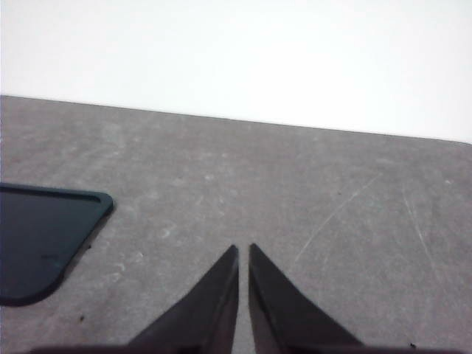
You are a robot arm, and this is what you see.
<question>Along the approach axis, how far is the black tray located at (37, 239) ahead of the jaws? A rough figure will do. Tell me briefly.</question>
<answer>Approx. 18 cm.</answer>
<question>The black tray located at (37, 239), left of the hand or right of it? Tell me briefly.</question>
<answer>Left!</answer>
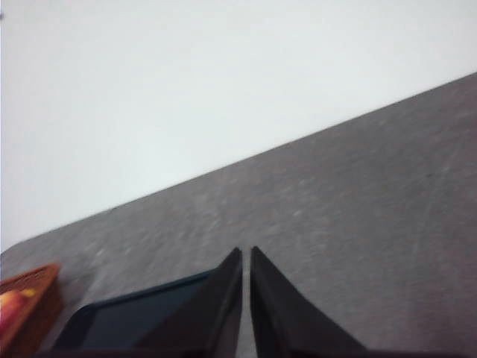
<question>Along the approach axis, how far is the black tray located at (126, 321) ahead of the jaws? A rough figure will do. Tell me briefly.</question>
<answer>Approx. 25 cm.</answer>
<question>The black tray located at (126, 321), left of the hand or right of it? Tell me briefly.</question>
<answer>Left!</answer>
